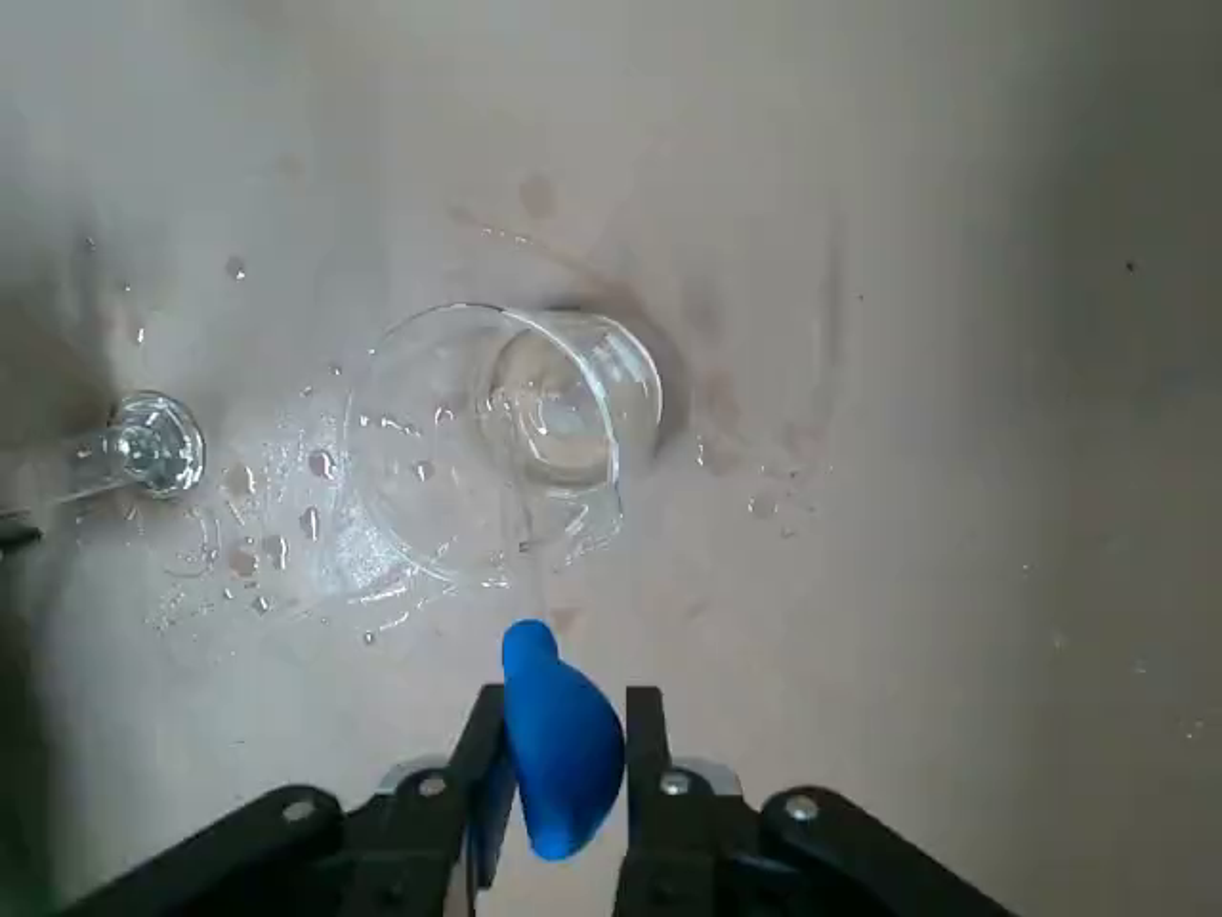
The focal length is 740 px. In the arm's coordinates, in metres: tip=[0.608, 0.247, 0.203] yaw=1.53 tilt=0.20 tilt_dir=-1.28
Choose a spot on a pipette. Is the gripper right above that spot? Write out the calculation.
Pipette: pixel (562, 742)
Spot straight below the gripper: (573, 720)
Gap right in the image ≈ 0.003 m
Gap up in the image ≈ 0.007 m (measured parallel to the ground, though from here the point appears below the landing spot)
Image right, in the arm's axes = (cos(yaw), sin(yaw)) = (cos(1.53), sin(1.53)) = (0.041, 0.999)
Image up, in the arm's axes = (-sin(yaw), cos(yaw)) = (-0.999, 0.041)
Move = gap right × image right + gap up × image up = 0.003 × (0.041, 0.999) + 0.007 × (-0.999, 0.041) = (-0.007, 0.003) m
New position = tip + move = (0.608, 0.247) + (-0.007, 0.003) = (0.601, 0.250) m
Distance to move = √((-0.007)² + 0.003²) = 0.008 m
Lined up (within 0.02 m)? 0.008 < 0.02, so yes
